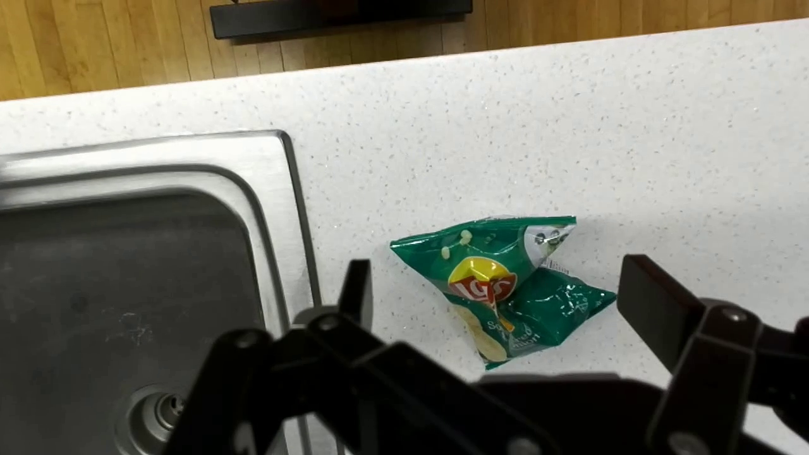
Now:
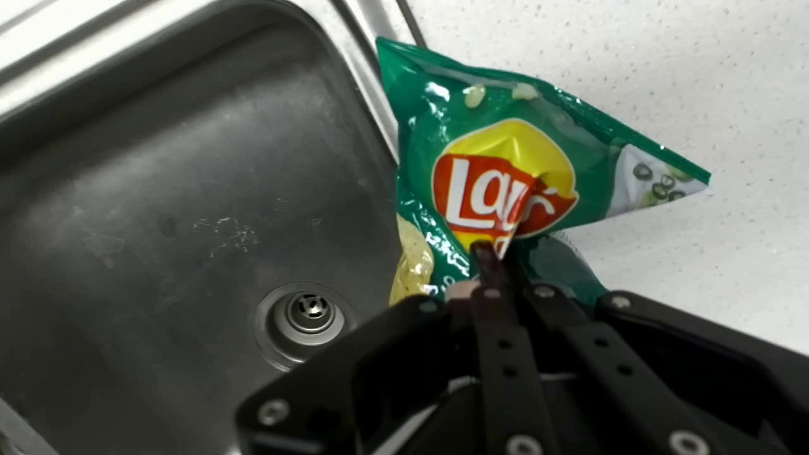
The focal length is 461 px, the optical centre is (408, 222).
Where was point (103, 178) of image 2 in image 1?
[41, 248]
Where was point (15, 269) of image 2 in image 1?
out of view
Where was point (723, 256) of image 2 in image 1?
out of view
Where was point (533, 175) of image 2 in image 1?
moved
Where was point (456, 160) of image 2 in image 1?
moved
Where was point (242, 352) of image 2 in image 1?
[99, 431]
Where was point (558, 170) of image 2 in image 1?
moved
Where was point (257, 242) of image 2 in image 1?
[151, 341]
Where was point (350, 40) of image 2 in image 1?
[258, 244]
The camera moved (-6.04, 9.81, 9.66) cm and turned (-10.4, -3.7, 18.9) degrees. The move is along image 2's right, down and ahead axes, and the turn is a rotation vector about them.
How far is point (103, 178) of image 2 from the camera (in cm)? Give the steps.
Match in image 1: (41, 248)
Lens distortion: small
With the camera's turn undone = (41, 248) rotated by (10.4, 3.7, -18.9) degrees = (105, 272)
Disparity in y = 272 - 178 = 94 px
Pixels from centre = 272 - 222 = 50 px
Depth = (focal length * move down - pixels from centre * move ahead) / disparity = (461 * 9.81 - 50 * 9.66) / 94 = (4522.41 - 483) / 94 = 4039.41 / 94 = 43.0 cm
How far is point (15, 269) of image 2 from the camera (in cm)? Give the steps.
Match in image 1: out of view, so can't triangulate
Estimated depth ≈ 43.6 cm
